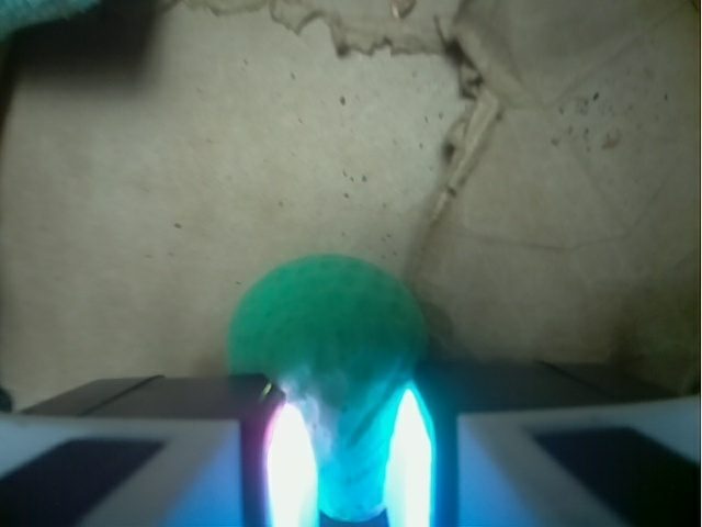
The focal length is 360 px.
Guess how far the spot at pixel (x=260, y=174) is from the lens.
7.6 cm
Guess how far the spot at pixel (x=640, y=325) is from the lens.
7.2 cm
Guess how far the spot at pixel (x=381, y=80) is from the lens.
7.3 cm
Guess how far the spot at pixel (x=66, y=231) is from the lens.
7.8 cm
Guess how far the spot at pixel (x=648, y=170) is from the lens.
6.7 cm
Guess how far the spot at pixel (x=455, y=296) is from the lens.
7.5 cm
